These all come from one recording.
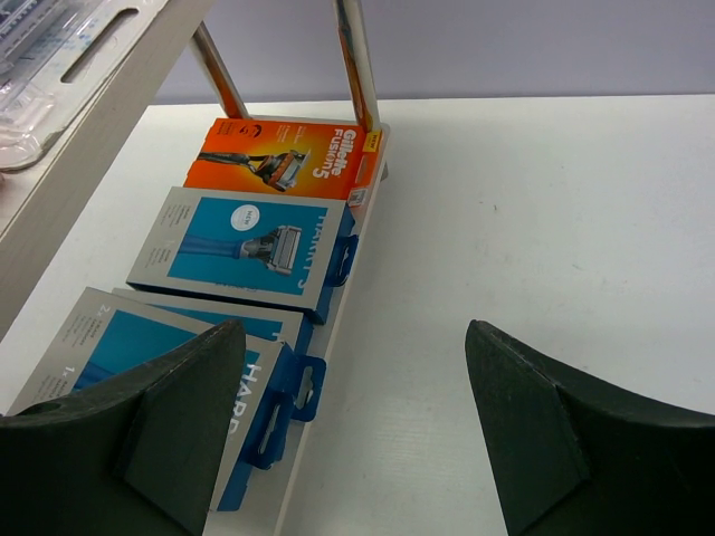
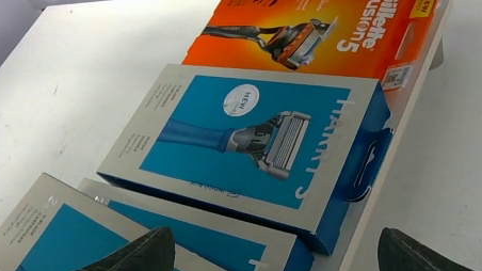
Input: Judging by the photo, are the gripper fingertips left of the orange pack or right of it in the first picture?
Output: right
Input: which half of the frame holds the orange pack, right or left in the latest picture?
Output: right
